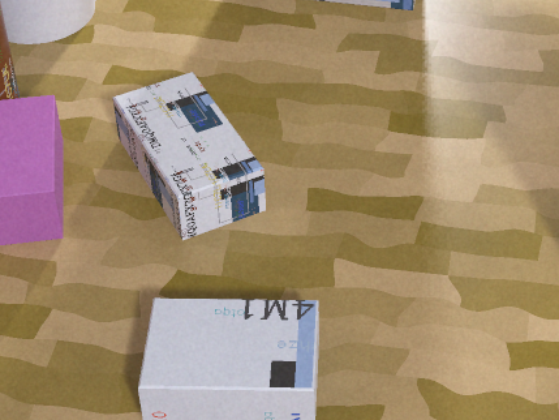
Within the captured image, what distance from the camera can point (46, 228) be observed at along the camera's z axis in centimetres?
58.2

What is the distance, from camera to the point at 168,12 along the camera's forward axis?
707 millimetres

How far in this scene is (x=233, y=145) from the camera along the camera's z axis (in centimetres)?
58.8

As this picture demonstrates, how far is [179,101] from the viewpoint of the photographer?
0.612 meters

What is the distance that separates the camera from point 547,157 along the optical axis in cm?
61.4
